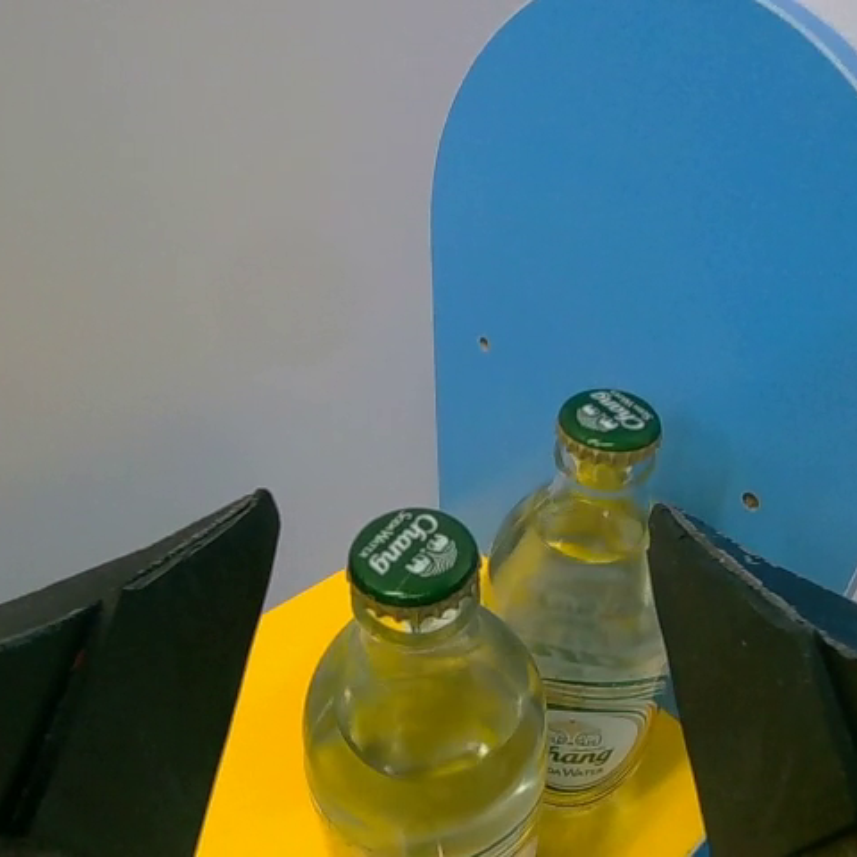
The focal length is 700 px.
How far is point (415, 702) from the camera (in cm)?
15.5
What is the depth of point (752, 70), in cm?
16.9
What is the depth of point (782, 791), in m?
0.082
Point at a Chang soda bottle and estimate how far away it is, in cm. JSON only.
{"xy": [425, 740], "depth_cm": 15.6}
